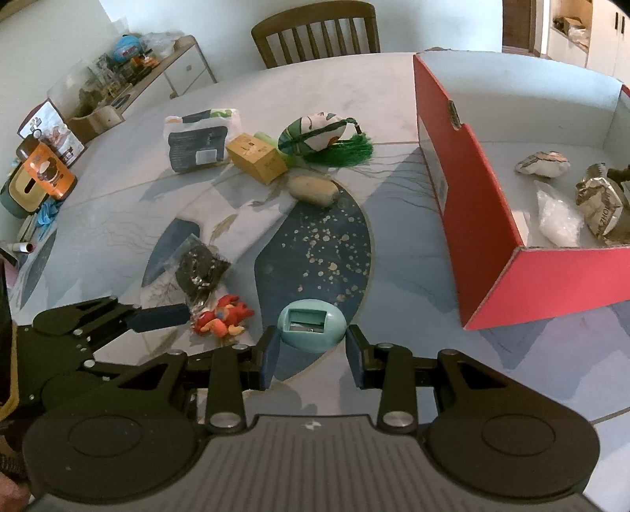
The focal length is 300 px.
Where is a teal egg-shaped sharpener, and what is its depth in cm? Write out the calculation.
Pixel: (314, 326)
Opposite edges: (305, 351), (318, 300)
Span in pixels = √((318 - 305)² + (351 - 300)²) = 53 px
Physical span ≈ 2.4 cm
Depth = focal length · physical span / span in pixels = 300 · 2.4 / 53 = 13.6 cm
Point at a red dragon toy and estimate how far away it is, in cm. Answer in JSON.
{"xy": [224, 320], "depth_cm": 22.0}
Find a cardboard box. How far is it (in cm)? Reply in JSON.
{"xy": [252, 155], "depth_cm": 29.1}
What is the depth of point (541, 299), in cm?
13.7
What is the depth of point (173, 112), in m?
0.53
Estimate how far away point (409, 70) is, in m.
0.37
